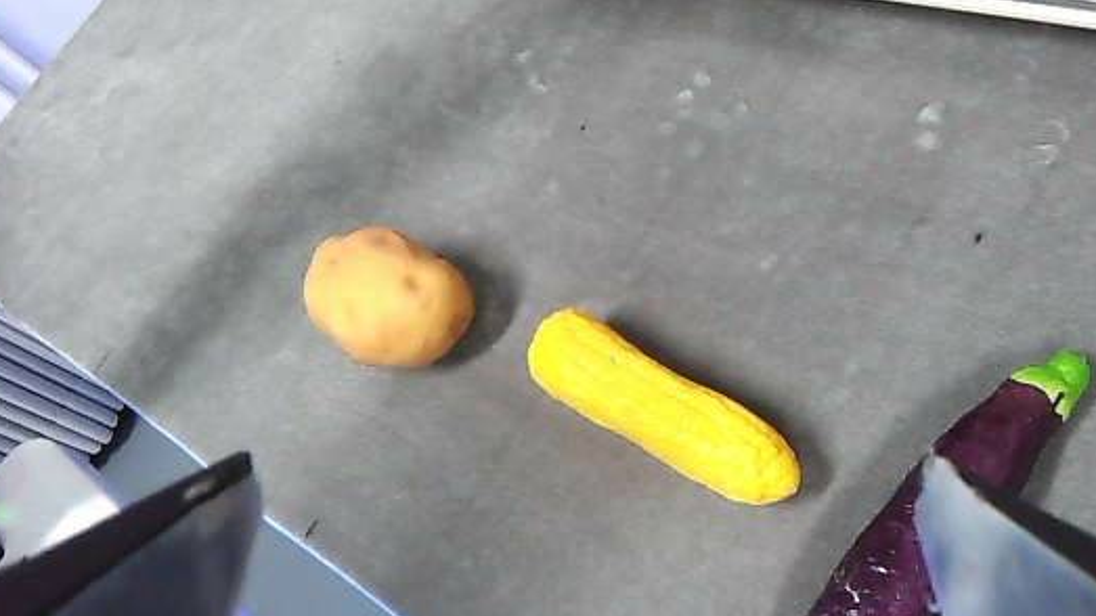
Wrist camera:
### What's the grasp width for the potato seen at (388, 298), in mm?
That'd be about 61 millimetres.

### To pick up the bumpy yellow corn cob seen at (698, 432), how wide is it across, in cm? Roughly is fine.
About 3 centimetres.

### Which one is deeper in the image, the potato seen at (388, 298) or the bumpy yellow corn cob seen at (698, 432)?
That's the potato.

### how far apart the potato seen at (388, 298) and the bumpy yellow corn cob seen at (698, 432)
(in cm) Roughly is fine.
Somewhere around 16 centimetres.

